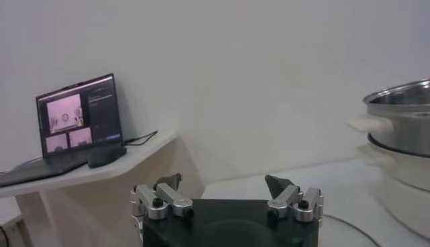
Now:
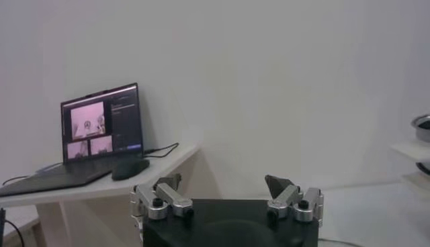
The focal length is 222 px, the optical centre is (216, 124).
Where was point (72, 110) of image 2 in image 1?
[48, 103]
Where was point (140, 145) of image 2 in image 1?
[119, 135]
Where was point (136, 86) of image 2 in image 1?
[112, 77]
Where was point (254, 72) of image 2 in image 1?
[227, 59]
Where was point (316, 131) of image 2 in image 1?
[287, 113]
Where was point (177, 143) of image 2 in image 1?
[156, 131]
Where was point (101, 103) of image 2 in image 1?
[77, 95]
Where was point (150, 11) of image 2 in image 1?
[121, 0]
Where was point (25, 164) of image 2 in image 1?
[3, 161]
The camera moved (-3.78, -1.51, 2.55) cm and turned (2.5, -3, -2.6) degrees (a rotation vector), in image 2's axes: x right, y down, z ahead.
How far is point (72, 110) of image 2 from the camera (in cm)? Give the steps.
Match in image 1: (48, 103)
Lens distortion: small
With the camera's turn undone = (48, 103) rotated by (-2.5, 3, 2.6) degrees = (67, 106)
Parallax in x = 67 - 72 = -5 px, too small to triangulate
Depth by eye ≈ 82.4 cm
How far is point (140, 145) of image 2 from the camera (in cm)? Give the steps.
Match in image 1: (119, 135)
Lens distortion: small
With the camera's turn undone = (119, 135) rotated by (-2.5, 3, 2.6) degrees = (132, 140)
Parallax in x = 132 - 140 = -8 px, too small to triangulate
Depth by eye ≈ 73.4 cm
